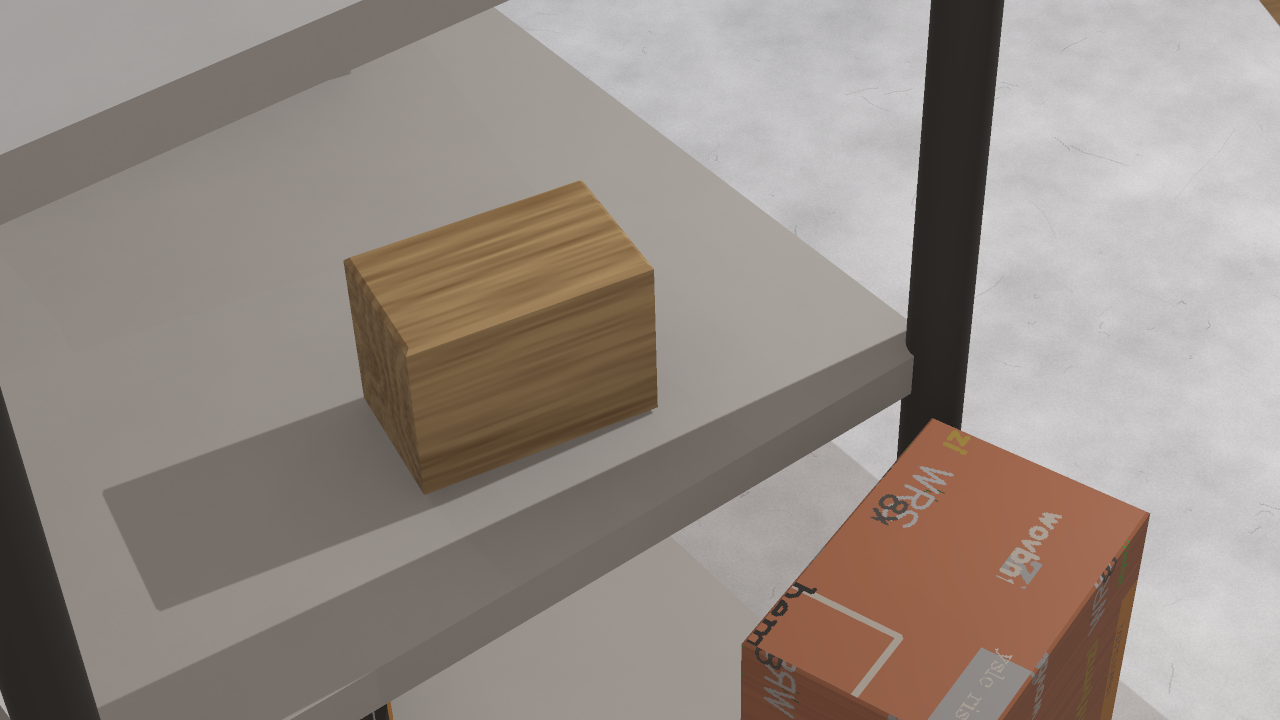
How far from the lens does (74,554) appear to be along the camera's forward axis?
1.830ft

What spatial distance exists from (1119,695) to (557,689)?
0.623 ft

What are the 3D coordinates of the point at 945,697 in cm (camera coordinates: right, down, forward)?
(7.2, 8.0, 53.2)

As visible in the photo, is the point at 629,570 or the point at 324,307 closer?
the point at 324,307

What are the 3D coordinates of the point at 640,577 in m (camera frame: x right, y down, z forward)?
(0.000, 0.076, 0.785)

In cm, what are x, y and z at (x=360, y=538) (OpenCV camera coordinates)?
(-7.0, 4.4, 55.9)

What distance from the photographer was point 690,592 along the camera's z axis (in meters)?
0.78

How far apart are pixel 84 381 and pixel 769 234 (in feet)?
0.64

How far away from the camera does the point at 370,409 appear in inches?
23.35

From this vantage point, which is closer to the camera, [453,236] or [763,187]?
[453,236]

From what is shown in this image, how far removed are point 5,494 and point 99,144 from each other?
0.07m

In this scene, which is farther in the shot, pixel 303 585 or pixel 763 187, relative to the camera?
pixel 763 187

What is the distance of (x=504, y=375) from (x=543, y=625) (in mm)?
233

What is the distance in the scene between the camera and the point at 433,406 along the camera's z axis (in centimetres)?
55.0

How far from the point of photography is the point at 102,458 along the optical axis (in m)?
0.58

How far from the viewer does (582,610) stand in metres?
0.78

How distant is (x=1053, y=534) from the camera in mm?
569

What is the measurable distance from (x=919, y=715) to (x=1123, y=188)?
0.48 m

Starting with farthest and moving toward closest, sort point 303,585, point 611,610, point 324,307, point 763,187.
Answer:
point 763,187 → point 611,610 → point 324,307 → point 303,585

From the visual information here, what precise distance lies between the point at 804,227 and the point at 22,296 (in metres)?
0.40

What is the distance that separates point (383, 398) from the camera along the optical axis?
1.881 feet

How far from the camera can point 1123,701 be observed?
758 mm

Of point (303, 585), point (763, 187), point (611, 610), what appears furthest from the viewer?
point (763, 187)
